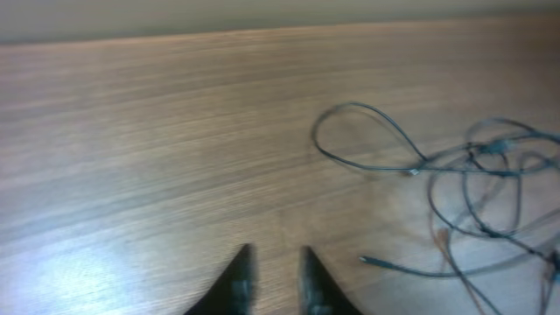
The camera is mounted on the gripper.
For my depth test, please say which of the point at (316, 279) and the point at (258, 38) is the farther object.
=> The point at (258, 38).
I'd like the distance from the camera to the point at (445, 87). Round it.
=> 45 centimeters.
please estimate depth for the point at (511, 296)
Round it.
=> 33 centimeters.
Camera-to-point at (157, 120) range? Round it.
=> 36 centimeters.
The point at (441, 37) vs the point at (307, 99), which is nearer the lens?
=> The point at (307, 99).
